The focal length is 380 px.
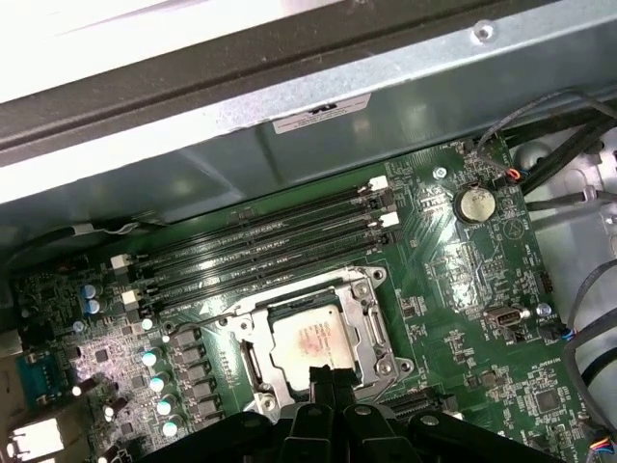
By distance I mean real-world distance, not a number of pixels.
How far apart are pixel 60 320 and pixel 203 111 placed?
208 millimetres

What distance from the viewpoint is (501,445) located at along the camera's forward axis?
9.3 centimetres

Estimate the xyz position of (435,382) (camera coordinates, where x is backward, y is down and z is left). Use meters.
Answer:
(-0.222, 0.085, -0.074)

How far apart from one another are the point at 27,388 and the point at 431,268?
0.781 feet

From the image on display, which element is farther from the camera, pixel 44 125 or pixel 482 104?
pixel 482 104

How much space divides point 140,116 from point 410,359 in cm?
19.9

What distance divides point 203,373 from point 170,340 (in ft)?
0.092

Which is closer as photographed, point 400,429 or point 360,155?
point 400,429

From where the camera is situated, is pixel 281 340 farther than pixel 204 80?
Yes

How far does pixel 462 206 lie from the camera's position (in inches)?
8.59

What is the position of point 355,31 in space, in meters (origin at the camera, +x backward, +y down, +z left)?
(-0.074, -0.040, -0.009)

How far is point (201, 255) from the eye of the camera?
0.221 m

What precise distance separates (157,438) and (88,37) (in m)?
0.250

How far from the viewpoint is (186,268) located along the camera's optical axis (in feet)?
0.727

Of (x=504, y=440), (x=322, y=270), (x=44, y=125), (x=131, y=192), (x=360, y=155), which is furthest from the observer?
(x=322, y=270)

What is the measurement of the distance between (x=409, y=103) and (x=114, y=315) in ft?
0.649

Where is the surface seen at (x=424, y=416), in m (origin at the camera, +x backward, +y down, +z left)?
(-0.105, 0.050, -0.032)

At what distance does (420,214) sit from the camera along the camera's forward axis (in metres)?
0.224

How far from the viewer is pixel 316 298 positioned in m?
0.219

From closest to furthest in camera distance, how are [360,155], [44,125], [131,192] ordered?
[44,125], [131,192], [360,155]

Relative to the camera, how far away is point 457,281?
0.732 ft

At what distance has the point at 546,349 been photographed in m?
0.223

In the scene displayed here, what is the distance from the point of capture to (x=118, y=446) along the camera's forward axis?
0.220m
